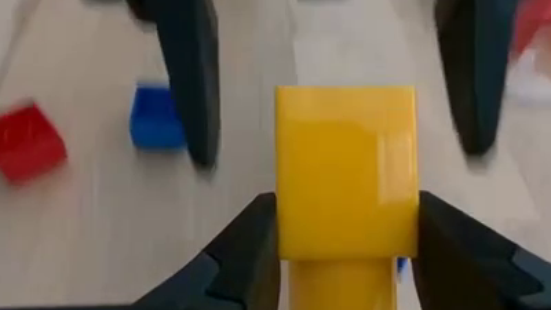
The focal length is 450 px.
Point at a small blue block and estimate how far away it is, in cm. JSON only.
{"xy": [154, 126], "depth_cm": 24.5}
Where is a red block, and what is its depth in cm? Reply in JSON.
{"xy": [19, 135], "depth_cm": 22.7}
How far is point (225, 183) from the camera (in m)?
0.251
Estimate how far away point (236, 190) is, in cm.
24.9
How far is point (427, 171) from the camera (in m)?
0.280
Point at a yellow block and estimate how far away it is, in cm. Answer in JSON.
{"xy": [347, 192], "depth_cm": 9.7}
